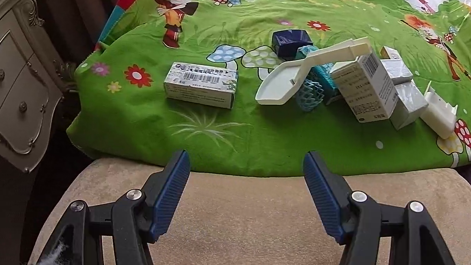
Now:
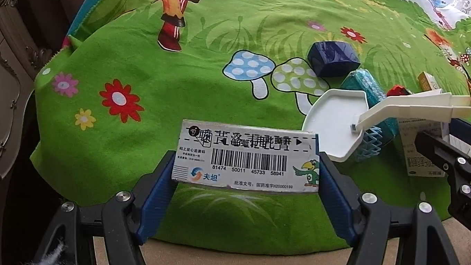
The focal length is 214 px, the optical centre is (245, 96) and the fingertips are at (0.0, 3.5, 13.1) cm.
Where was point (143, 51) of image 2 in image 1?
[152, 47]
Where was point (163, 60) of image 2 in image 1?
[166, 53]
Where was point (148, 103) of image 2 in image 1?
[155, 77]
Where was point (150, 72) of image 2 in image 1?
[156, 60]
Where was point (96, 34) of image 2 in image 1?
[119, 39]
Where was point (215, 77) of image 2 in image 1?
[201, 61]
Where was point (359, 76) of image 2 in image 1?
[305, 50]
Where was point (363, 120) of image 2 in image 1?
[297, 74]
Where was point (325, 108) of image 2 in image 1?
[279, 75]
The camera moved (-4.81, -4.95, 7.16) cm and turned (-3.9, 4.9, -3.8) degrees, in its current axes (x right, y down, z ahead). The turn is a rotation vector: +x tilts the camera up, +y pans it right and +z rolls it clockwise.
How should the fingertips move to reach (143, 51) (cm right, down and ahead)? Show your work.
Same point in image 1: (152, 47)
Lens distortion: too large to triangulate
Depth by eye ~ 16.6 cm
Right of the camera ~ -8.7 cm
Down from the camera ~ -3.9 cm
From the fingertips = (right, down, depth) - fingertips = (-8.7, -3.9, 16.6) - (0.0, 3.5, 13.1) = (-8.7, -7.4, 3.5) cm
If I closed now, would that point be between the fingertips? no
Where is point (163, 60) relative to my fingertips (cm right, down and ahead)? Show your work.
Same point in image 1: (166, 53)
Lens distortion: too large to triangulate
Depth by eye ~ 17.8 cm
Right of the camera ~ -7.2 cm
Down from the camera ~ -3.3 cm
From the fingertips = (right, down, depth) - fingertips = (-7.2, -3.3, 17.8) - (0.0, 3.5, 13.1) = (-7.2, -6.8, 4.7) cm
If I closed now, would that point be between the fingertips? no
